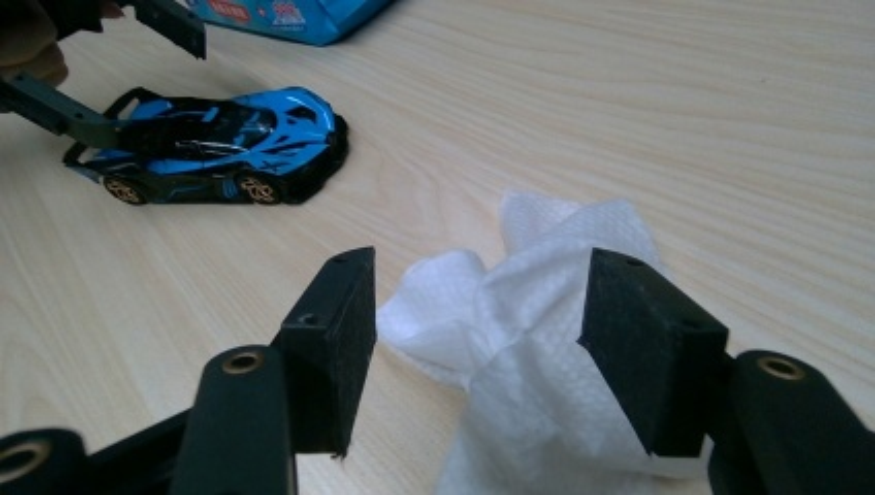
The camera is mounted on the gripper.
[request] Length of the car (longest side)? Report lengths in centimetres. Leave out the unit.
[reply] 14.7
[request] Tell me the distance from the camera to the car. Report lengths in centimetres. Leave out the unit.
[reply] 22.3
